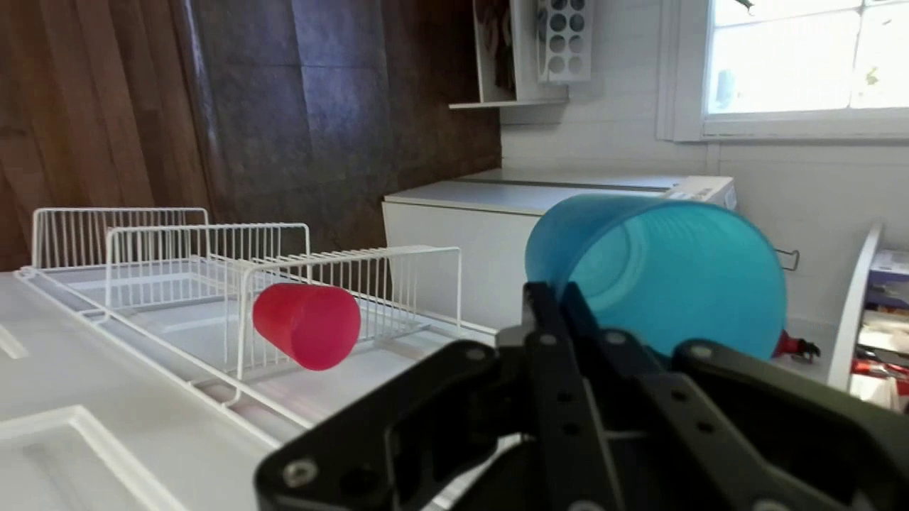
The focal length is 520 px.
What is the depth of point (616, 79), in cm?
175.9
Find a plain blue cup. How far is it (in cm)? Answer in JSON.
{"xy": [670, 263], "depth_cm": 19.8}
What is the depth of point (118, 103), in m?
1.07
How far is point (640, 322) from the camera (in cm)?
20.7
